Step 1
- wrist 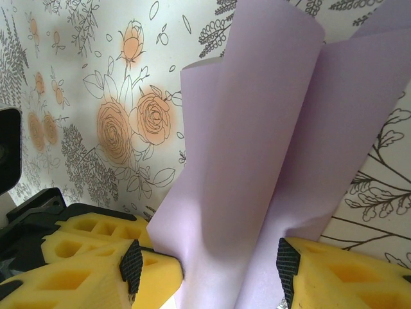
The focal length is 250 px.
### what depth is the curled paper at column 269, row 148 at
78 mm.

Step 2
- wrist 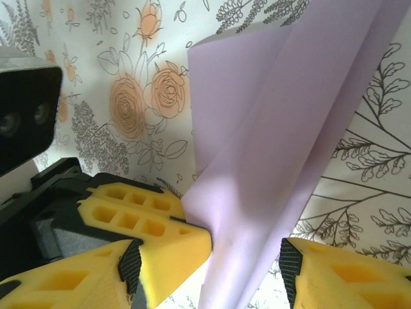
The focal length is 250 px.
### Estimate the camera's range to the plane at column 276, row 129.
95 mm.

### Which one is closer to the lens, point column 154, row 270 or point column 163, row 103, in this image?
Point column 154, row 270.

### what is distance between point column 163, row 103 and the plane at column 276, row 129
68 mm.

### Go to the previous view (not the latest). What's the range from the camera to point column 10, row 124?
113 mm.

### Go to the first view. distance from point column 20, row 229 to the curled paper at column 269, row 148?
128 mm.

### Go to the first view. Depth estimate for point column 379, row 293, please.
58 mm.

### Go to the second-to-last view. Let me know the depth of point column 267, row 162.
80 mm.

